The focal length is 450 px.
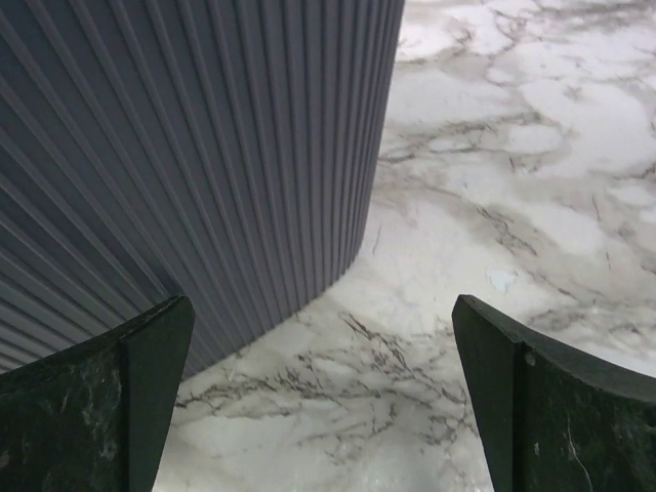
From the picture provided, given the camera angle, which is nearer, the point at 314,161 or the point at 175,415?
the point at 314,161

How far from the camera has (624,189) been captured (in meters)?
0.261

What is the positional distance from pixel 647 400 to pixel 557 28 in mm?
384

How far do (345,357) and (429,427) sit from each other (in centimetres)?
4.9

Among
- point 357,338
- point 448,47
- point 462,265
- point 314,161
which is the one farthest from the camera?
point 448,47

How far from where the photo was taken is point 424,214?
0.255 meters

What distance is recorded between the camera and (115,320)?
13.8cm

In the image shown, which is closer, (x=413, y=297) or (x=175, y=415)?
(x=175, y=415)

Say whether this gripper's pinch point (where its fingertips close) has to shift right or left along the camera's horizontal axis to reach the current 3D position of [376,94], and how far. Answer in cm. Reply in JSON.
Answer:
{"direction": "right", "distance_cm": 1.9}

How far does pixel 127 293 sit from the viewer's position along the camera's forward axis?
13.2cm

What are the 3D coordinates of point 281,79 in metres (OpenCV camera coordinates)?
(-0.011, -0.041, 0.109)

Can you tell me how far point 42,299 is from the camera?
114 millimetres

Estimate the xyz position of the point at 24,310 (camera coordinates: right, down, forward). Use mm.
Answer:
(-77, 16, 114)

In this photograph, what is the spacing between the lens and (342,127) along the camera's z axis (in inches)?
5.58

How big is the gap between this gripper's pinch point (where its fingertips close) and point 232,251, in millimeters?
35

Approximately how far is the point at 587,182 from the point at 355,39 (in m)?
0.211

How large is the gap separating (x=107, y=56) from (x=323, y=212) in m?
0.101

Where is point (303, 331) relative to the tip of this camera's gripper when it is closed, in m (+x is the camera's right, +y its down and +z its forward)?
(-0.009, 0.023, 0.069)

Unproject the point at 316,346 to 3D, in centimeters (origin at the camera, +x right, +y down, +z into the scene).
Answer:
(-0.6, 4.9, 21.4)

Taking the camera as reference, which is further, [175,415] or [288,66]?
[175,415]

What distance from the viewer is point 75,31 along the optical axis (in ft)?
0.249

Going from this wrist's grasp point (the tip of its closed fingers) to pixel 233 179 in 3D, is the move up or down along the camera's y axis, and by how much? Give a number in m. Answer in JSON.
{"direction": "up", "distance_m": 0.038}

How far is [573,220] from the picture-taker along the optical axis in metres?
0.249

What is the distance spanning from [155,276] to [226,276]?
0.030 meters

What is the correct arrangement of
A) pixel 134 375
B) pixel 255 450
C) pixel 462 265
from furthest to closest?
pixel 462 265
pixel 255 450
pixel 134 375

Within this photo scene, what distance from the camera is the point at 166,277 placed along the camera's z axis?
138 mm

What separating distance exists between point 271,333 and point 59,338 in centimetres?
10.2
